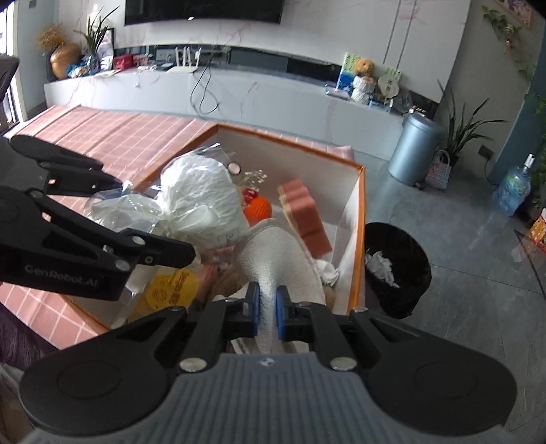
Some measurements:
How far into the scene is the grey metal bin at pixel (415, 146), counting from the camera?
Roughly 1218 mm
From this vantage point, how far off is the box at pixel (359, 204)?
Roughly 268 mm
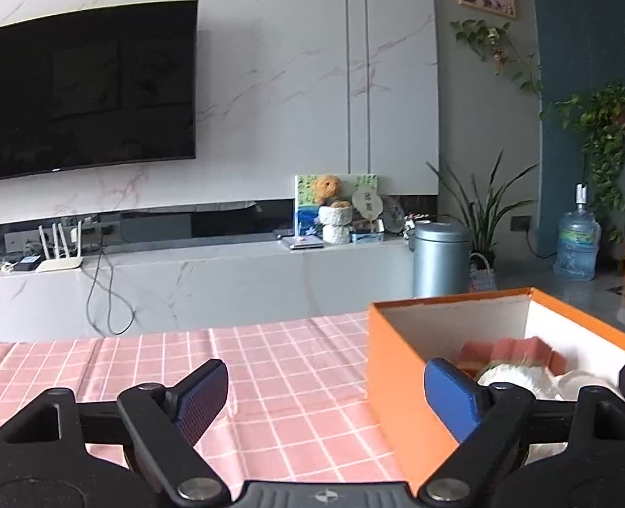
How far into the scene is the bench at pixel (41, 368), counting from the camera?
Roughly 503 mm
From this vantage point, how far off is the pink checked cloth at pixel (267, 397)?
Roughly 464 mm
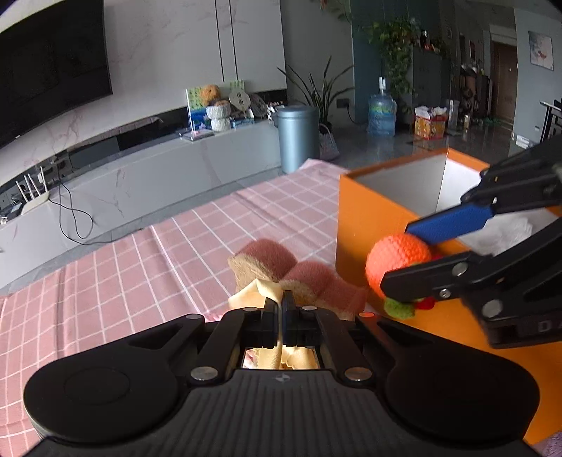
How far into the scene is point (384, 151), counting from the camera?
Roughly 1865 mm
From this vantage point, how far off is the yellow cloth at pixel (258, 294)?
Roughly 139 mm
